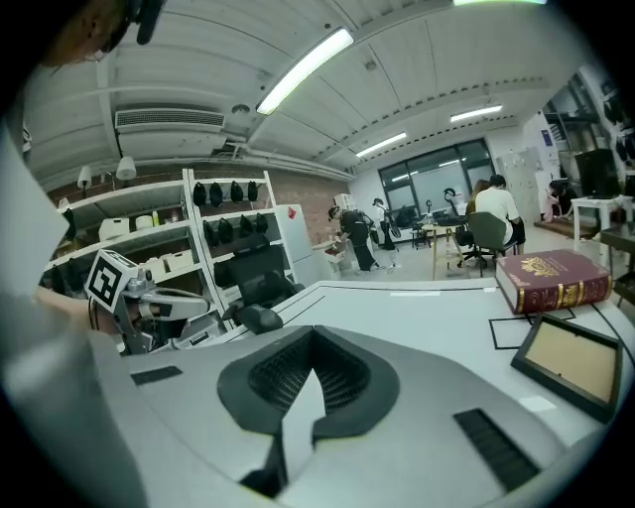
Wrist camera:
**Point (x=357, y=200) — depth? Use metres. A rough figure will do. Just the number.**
5.1

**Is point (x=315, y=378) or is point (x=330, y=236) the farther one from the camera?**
point (x=330, y=236)

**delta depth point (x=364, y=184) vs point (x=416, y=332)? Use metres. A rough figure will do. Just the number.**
4.6

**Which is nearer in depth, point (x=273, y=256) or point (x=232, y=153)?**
point (x=273, y=256)

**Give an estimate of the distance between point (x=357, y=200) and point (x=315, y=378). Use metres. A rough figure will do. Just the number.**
5.5

